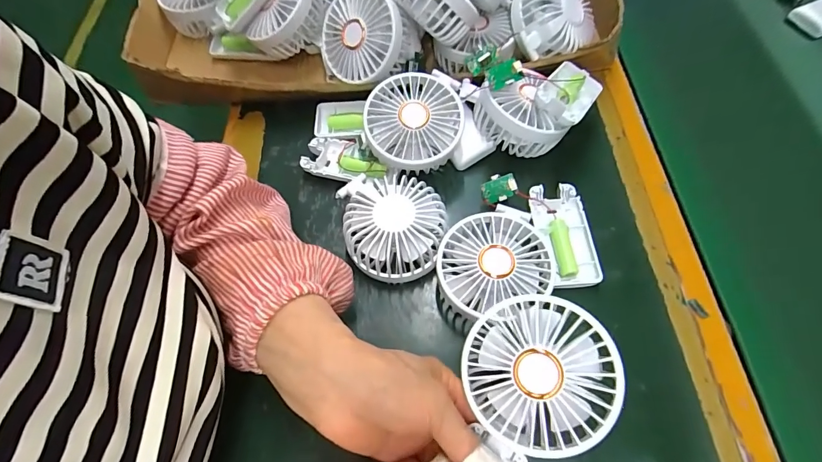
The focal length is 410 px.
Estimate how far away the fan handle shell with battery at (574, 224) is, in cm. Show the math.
Edge pixels: (541, 184), (572, 288)
Actual span ≈ 9.3 cm
Apparent span = √((572 - 541)² + (288 - 184)²) = 109 px
Depth = focal length · actual span / apparent span = 410 · 9.3 / 109 = 35.0 cm
